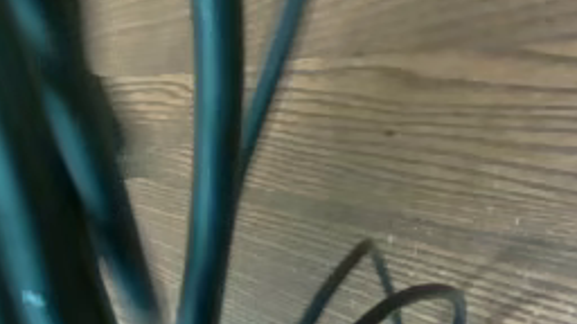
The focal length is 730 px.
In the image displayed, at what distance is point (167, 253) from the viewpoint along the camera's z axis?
49.5cm

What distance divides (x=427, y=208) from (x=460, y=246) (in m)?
0.024

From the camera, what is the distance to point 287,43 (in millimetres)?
416

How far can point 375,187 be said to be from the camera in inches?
13.86

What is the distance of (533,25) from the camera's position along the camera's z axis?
298 mm

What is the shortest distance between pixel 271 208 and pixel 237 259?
4.3 centimetres

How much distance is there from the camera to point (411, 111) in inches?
13.40

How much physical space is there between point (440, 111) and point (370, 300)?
3.60 inches

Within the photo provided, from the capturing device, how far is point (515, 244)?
0.958 ft

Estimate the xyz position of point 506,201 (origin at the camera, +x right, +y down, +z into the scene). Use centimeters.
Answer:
(8.2, 1.6, 29.7)

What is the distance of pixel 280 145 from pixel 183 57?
0.136m

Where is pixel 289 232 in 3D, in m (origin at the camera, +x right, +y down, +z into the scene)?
(-0.001, 0.038, 0.395)

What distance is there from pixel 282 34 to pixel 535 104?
168 mm

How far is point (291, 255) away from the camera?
1.285 ft

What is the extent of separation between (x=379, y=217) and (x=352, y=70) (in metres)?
0.076

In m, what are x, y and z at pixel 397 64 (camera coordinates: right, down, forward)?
(0.049, -0.045, 0.350)

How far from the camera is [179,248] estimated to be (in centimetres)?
48.2

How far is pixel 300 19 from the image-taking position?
0.410m
